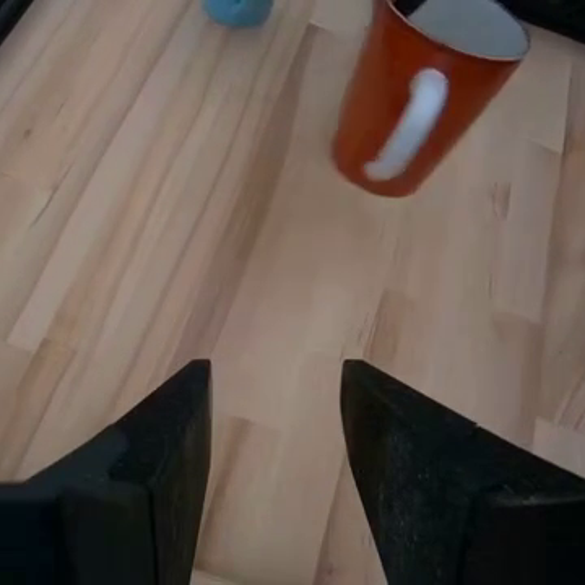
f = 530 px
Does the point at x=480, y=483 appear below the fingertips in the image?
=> Yes.
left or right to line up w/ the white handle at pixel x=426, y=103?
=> Right.
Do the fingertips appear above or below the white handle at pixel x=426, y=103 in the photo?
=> Below.
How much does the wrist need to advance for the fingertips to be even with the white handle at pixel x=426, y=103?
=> 22.3cm.
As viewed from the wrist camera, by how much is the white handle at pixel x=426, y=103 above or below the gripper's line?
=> Up: 5.8cm.
